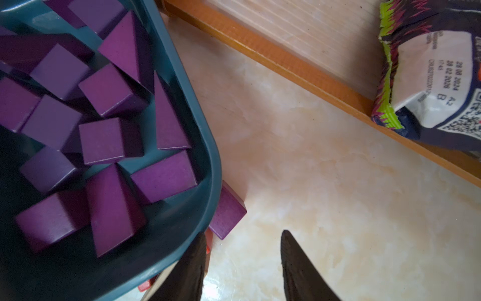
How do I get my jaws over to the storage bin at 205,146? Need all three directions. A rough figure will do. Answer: Left 21 mm, up 45 mm and forward 22 mm.
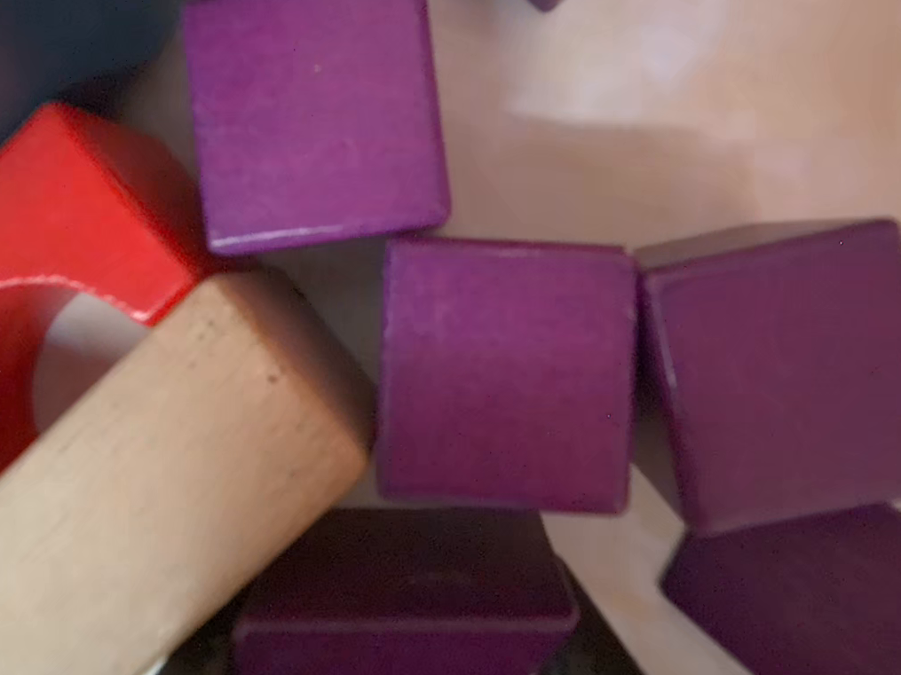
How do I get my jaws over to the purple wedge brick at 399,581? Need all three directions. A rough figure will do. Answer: Right 1 mm, up 16 mm and back 9 mm.
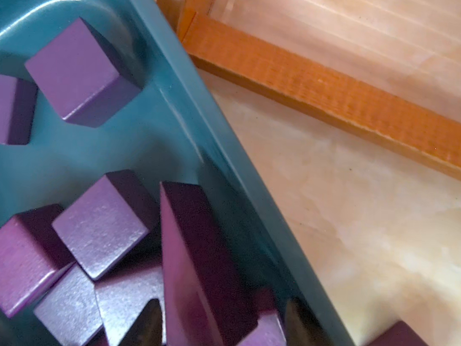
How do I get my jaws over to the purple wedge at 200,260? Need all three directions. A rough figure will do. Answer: Left 8 mm, up 11 mm and forward 12 mm.
